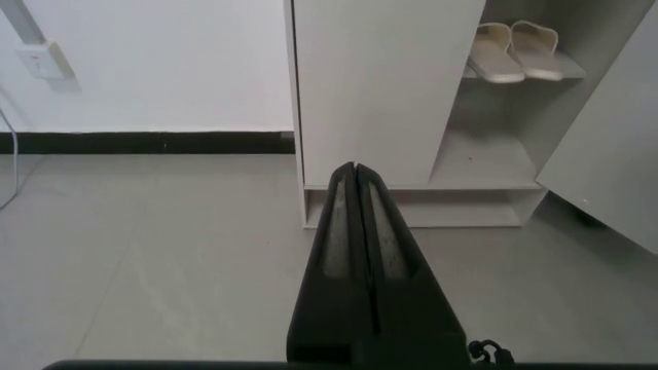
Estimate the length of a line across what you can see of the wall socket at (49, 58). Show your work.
True span ≈ 8.3 cm
Edges: (29, 70), (60, 52)
Span in the image = √((60 - 29)² + (70 - 52)²) = 36 px
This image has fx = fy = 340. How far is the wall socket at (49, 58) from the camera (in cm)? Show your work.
Depth = focal length × true span / span in the image = 340 × 8.3 / 36 = 78.4 cm
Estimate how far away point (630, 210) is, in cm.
56.3
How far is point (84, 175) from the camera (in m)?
0.886
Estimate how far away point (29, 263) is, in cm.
72.1
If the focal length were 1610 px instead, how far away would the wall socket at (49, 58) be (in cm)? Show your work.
Depth = focal length × true span / span in the image = 1610 × 8.3 / 36 = 371.2 cm
